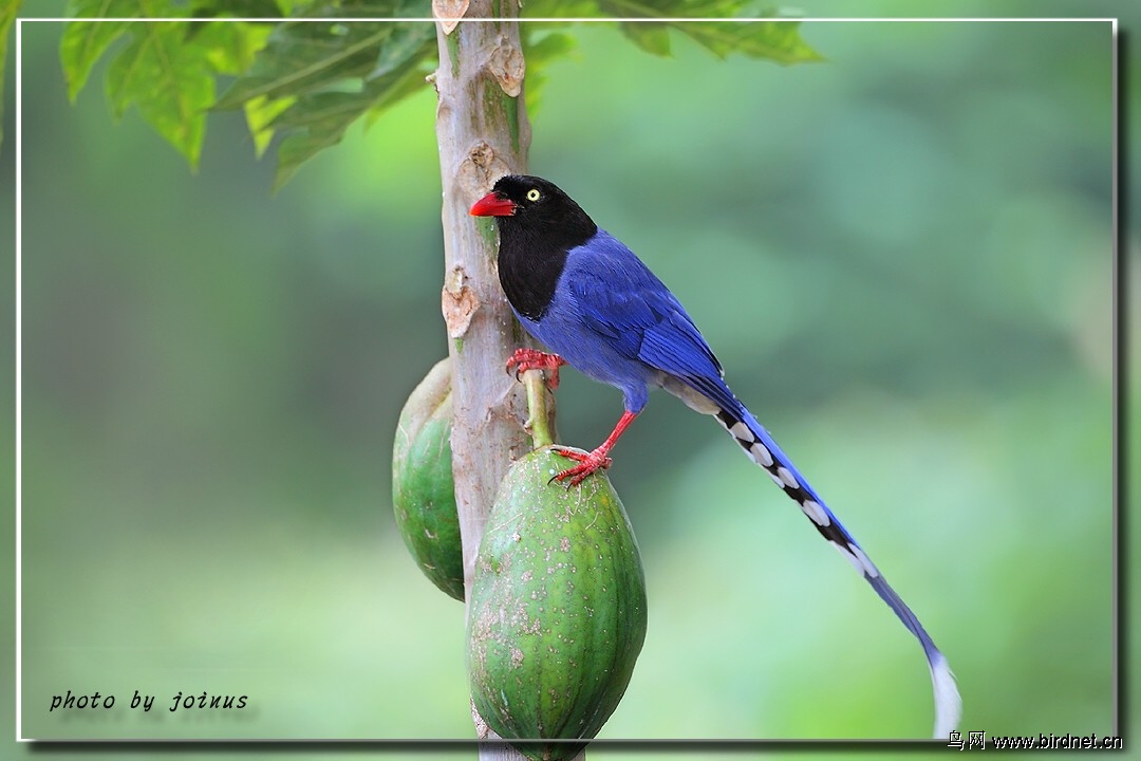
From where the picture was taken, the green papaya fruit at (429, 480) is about 148 cm away.
